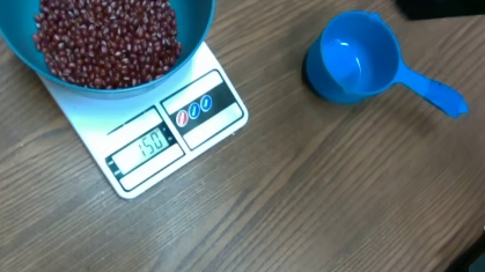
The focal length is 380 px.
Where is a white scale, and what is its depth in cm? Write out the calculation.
Position in the image: (147, 132)
Opposite edges: (84, 142), (214, 56)
Apparent size = √((214 - 84)² + (142 - 56)²) = 156 px
Real size ≈ 15.3 cm
Distance = focal length · real size / apparent size = 380 · 15.3 / 156 = 37.3 cm
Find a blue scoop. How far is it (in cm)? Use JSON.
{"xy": [355, 66], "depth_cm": 41.3}
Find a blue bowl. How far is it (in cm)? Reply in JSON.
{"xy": [21, 8], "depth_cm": 30.8}
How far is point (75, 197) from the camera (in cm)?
35.6
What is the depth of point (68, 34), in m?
0.32
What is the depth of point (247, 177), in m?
0.39
